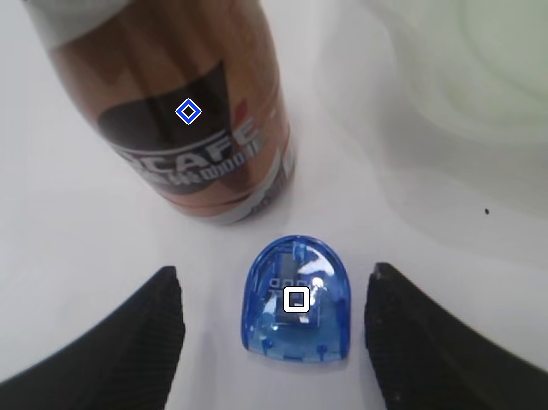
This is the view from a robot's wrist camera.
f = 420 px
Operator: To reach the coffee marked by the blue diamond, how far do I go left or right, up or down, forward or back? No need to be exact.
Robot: Left: 0.02 metres, up: 0.05 metres, back: 0.00 metres.
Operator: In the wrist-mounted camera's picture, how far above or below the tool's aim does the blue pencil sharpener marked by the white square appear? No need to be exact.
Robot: Down: 0.02 metres.
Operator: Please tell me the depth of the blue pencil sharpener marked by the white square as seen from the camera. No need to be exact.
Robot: 0.14 metres.
